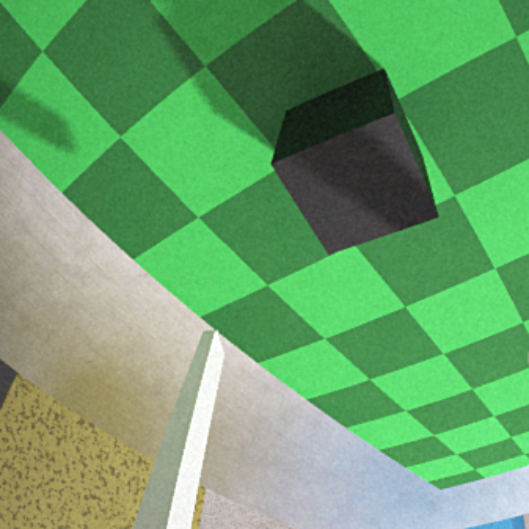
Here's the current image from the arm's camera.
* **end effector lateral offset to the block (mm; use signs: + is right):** -8
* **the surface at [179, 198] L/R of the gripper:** left
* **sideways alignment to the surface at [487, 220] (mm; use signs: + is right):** +36
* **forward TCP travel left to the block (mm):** 14
